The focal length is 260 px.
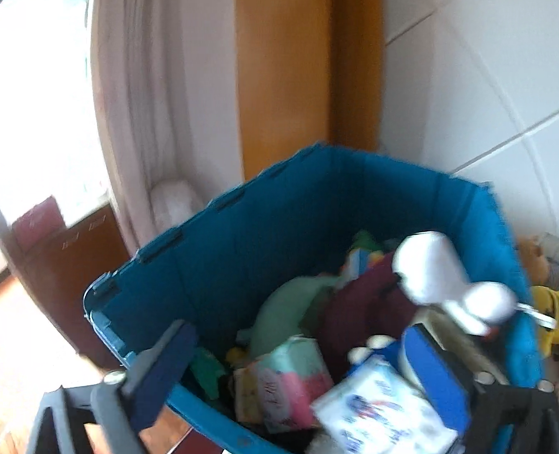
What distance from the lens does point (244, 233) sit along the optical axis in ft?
1.25

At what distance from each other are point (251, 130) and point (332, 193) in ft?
1.11

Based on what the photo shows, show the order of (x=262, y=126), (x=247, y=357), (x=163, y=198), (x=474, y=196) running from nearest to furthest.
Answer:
(x=247, y=357) < (x=474, y=196) < (x=262, y=126) < (x=163, y=198)

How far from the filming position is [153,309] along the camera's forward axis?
25.3 centimetres

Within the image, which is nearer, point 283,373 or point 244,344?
point 283,373

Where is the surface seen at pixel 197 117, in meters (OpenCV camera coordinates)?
(-0.387, -0.517, 1.088)

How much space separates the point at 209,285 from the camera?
0.33 meters

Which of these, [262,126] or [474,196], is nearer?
[474,196]

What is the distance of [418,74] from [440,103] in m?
0.10

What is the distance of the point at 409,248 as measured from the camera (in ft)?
0.66

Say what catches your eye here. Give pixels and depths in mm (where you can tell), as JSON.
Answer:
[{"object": "blue plastic crate", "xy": [281, 218], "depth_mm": 458}, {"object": "pink-green pack", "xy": [285, 385], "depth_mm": 191}, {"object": "yellow plush", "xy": [557, 310]}, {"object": "white tissue pack", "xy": [381, 423]}, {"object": "white plush duck", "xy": [444, 280], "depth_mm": 182}]

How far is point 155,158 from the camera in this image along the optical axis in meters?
1.15

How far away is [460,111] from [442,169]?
186mm

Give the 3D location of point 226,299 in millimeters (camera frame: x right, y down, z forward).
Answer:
(-80, 106, 364)

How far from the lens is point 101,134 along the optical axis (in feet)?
2.64

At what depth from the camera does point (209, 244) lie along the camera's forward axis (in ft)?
1.05

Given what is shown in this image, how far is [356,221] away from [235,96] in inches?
27.82

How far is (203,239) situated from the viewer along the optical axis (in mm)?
312
